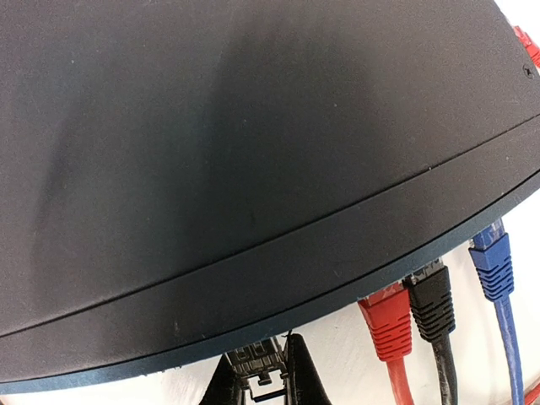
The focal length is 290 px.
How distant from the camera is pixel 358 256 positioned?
62 mm

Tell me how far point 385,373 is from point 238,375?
2.66 inches

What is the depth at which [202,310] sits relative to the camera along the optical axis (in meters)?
0.061

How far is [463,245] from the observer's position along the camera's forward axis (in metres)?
0.102

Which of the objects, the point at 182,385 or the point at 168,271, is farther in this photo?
the point at 182,385

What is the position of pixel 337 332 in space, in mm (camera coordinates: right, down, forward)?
(28, 49, 100)

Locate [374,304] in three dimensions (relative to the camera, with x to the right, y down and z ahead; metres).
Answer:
(0.030, 0.028, 0.072)

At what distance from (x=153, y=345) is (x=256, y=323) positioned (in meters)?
0.026

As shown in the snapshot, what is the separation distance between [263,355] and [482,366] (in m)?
0.117

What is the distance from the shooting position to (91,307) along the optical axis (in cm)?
6.1

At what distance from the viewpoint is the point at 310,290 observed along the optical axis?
0.061 metres

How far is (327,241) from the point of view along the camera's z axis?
6.2 centimetres

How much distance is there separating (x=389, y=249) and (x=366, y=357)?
2.56 inches

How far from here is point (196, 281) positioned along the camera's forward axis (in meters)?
0.061

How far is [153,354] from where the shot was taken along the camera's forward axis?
0.197 ft

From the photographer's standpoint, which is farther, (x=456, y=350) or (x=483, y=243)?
(x=456, y=350)
